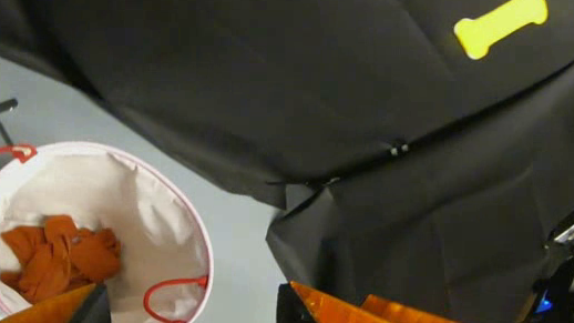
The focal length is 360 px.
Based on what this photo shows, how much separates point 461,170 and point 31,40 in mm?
1366

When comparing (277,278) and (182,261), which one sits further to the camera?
(277,278)

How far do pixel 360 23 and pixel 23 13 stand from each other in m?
0.875

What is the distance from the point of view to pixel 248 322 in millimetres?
1219

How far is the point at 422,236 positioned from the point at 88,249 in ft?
3.114

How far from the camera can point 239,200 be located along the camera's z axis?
1366mm

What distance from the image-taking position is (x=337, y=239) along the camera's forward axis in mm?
1227

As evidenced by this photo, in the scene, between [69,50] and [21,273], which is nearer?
[21,273]

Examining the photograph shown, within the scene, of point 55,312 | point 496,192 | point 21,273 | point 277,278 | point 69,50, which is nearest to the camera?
point 55,312

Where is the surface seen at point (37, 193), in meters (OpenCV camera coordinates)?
(-0.511, 0.089, 0.602)

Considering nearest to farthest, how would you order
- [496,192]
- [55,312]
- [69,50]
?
1. [55,312]
2. [69,50]
3. [496,192]

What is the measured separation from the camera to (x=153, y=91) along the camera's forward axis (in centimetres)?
93.7

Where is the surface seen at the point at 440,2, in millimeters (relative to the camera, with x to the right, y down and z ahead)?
(371, -381, 676)

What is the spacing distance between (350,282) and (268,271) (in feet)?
1.092

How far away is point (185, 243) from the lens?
632 mm

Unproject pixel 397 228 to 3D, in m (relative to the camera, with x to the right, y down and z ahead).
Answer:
(0.364, 0.242, 1.095)

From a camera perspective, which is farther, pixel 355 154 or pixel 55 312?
pixel 355 154

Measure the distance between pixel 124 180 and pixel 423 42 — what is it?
2.473ft

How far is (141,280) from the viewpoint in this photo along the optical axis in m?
0.691

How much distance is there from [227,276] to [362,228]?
517 millimetres

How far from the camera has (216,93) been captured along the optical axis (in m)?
0.941

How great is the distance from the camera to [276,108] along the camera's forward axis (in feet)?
3.234

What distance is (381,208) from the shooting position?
111.7 centimetres
